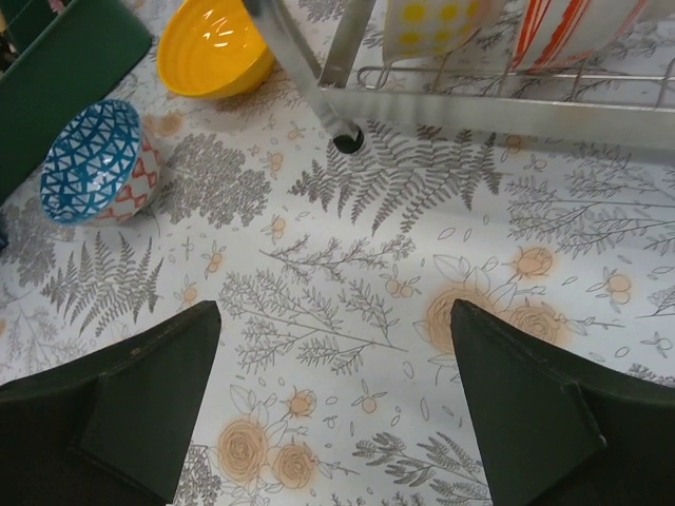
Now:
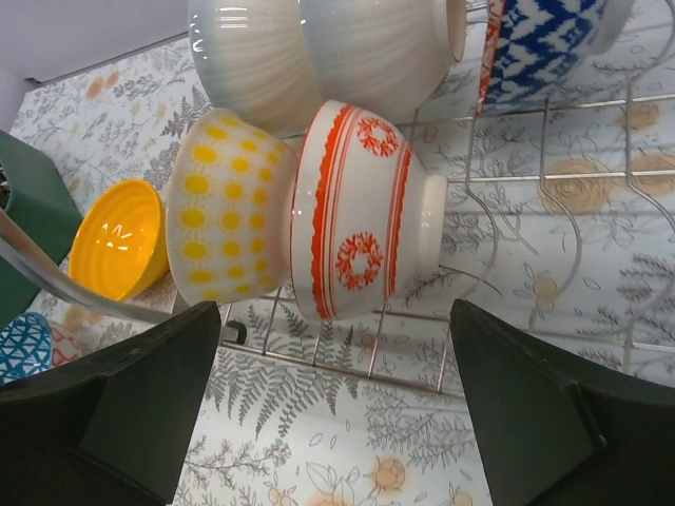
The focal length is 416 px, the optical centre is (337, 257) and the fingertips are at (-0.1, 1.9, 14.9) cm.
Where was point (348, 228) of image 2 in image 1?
out of view
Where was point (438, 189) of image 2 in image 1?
out of view
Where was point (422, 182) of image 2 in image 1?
out of view
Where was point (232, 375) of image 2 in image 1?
[344, 178]
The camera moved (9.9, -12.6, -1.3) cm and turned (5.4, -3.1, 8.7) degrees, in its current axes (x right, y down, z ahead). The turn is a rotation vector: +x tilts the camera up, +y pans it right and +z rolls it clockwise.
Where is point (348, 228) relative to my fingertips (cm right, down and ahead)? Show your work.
Match in image 1: out of view, so can't triangulate
Depth ≈ 16.7 cm
Right of the camera = (x - centre x) · depth / focal length = (348 - 337) · 16.7 / 416 = 0.4 cm
Down from the camera = (y - centre y) · depth / focal length = (228 - 257) · 16.7 / 416 = -1.2 cm
From the fingertips = (right, down, depth) - fingertips = (0.4, -1.2, 16.7) - (-0.1, 1.9, 14.9) = (0.5, -3.1, 1.8) cm
Between the fingers? no
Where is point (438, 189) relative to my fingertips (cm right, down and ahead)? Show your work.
Match in image 1: out of view, so can't triangulate
Depth ≈ 19.0 cm
Right of the camera = (x - centre x) · depth / focal length = (438 - 337) · 19.0 / 416 = 4.6 cm
Down from the camera = (y - centre y) · depth / focal length = (189 - 257) · 19.0 / 416 = -3.1 cm
From the fingertips = (right, down, depth) - fingertips = (4.6, -3.1, 19.0) - (-0.1, 1.9, 14.9) = (4.7, -5.0, 4.1) cm
Between the fingers? no
